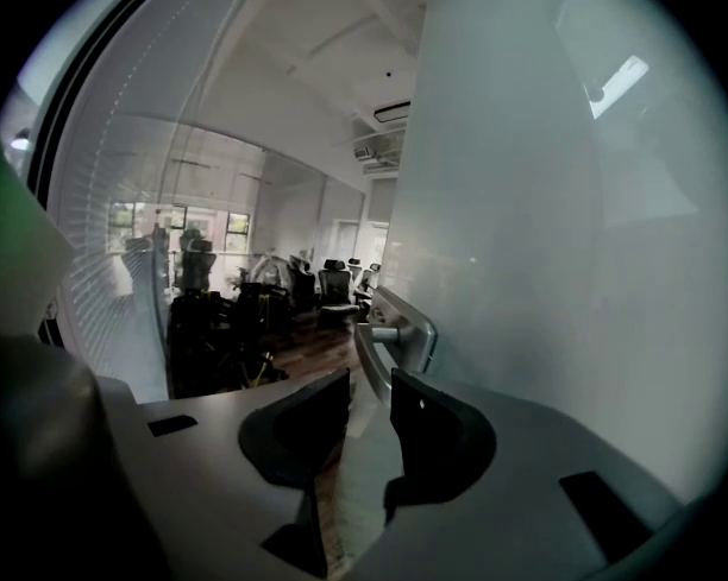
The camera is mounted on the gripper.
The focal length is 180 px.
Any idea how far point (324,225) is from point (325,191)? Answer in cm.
65.8
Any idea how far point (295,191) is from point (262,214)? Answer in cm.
70.9
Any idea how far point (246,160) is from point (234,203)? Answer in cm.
65.3
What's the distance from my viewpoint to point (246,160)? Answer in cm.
194.6
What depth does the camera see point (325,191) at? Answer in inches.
124.0
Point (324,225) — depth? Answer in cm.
343.5
